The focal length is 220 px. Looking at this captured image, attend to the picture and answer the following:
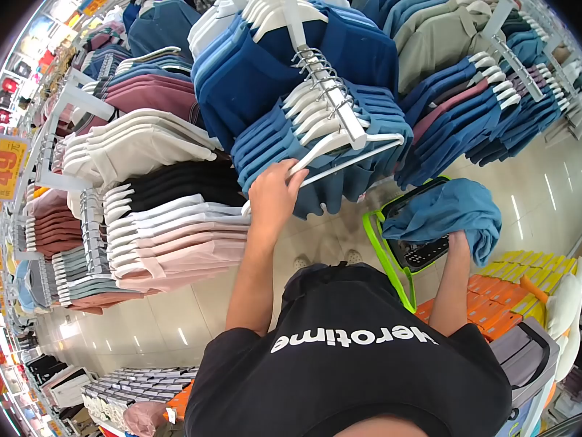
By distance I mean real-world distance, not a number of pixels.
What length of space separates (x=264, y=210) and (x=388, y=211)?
0.868 m

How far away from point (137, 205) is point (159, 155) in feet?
0.459

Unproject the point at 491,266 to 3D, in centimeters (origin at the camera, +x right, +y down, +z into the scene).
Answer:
(157.8, 34.4, 118.3)

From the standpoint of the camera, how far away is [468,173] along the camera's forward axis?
52.84 inches

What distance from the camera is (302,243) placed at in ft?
5.001

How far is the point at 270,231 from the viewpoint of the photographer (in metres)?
0.354

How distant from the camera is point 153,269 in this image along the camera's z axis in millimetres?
465

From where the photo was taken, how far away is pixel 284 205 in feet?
1.161

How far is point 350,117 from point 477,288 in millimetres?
1546

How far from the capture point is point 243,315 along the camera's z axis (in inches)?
14.47

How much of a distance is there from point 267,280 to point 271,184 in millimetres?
165

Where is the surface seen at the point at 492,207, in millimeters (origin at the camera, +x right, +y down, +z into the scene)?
(421, -32, 321)

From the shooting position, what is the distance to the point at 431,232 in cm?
50.7

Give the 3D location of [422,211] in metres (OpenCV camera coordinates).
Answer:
(0.361, -0.024, 0.537)

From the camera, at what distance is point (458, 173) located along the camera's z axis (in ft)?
4.561

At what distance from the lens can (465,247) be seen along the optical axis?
356 mm

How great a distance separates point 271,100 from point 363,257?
123.3 cm
